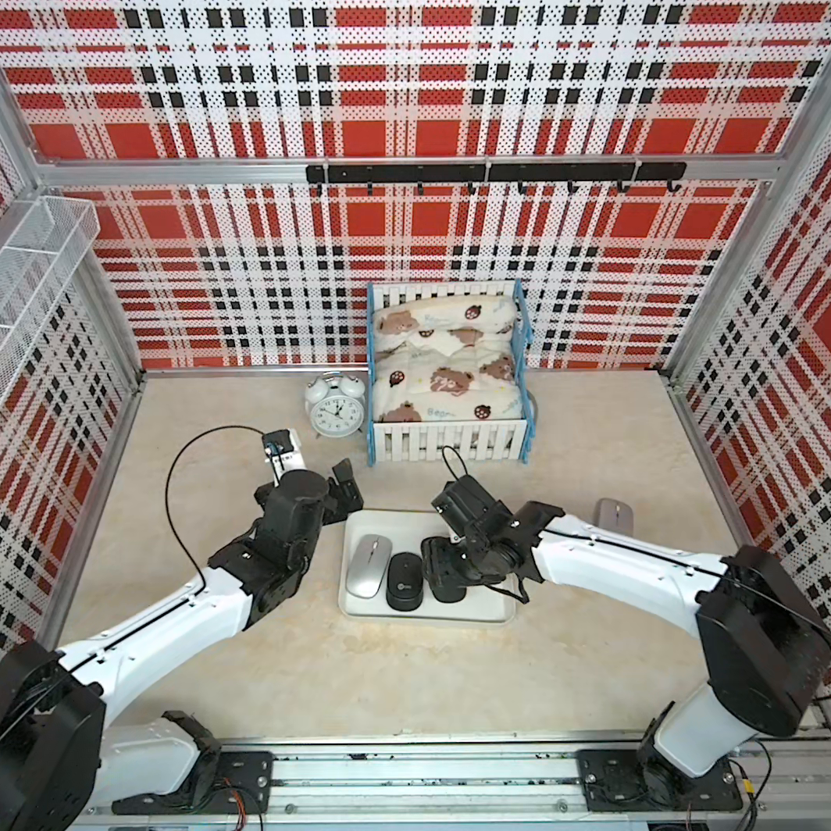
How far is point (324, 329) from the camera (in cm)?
123.0
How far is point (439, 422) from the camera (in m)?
1.040
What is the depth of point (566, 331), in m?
1.217
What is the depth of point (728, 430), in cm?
109.9
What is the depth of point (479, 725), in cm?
80.7
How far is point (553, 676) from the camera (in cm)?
83.9
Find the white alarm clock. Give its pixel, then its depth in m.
(337, 404), 1.063 m
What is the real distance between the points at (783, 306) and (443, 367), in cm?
57.9
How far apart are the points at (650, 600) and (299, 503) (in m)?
0.354
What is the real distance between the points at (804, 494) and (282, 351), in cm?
100.3
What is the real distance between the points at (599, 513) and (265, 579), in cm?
64.0
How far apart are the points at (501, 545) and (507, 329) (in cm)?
59.6
